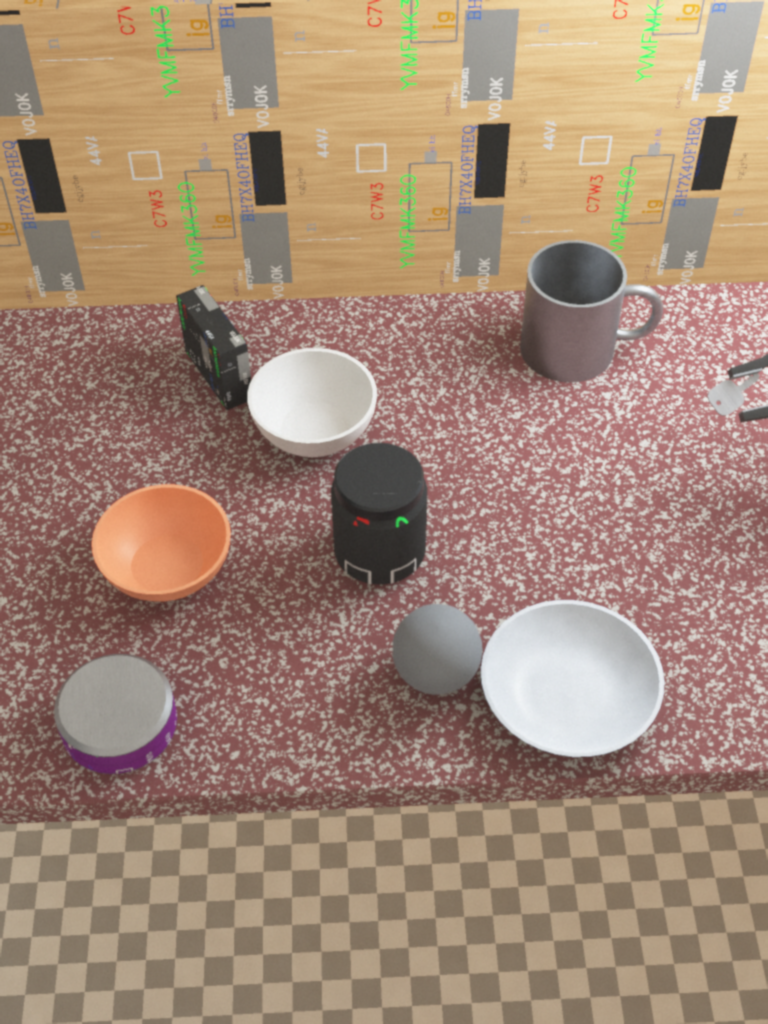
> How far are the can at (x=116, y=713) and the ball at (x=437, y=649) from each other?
About 0.23 metres.
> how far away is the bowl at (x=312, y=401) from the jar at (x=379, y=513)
About 0.22 metres.
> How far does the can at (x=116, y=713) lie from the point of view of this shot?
About 0.99 metres.
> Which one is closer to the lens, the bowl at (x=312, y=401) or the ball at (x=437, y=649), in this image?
The ball.
